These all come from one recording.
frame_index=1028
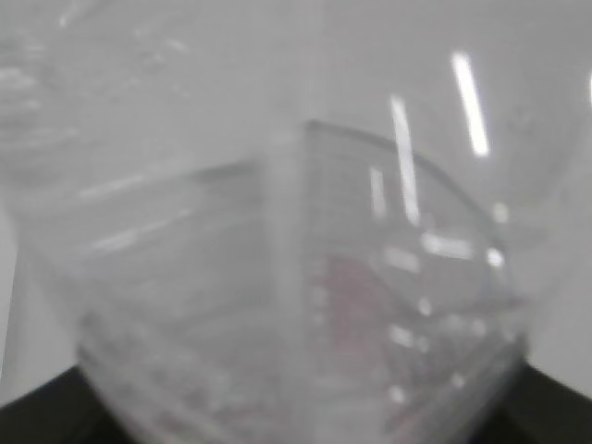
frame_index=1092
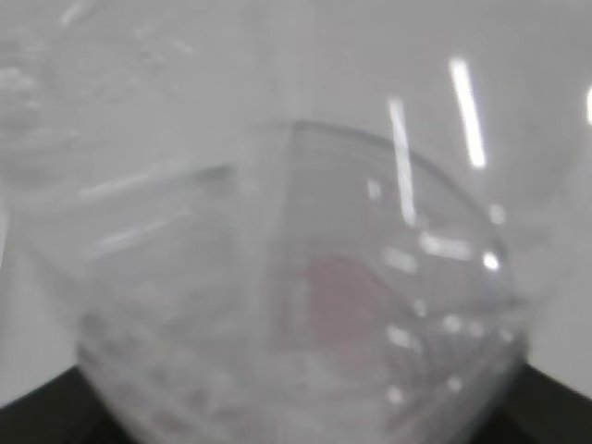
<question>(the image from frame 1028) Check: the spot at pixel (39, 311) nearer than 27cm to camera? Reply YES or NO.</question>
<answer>NO</answer>
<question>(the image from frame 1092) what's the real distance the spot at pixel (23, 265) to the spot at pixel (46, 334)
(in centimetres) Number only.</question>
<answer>7.2</answer>
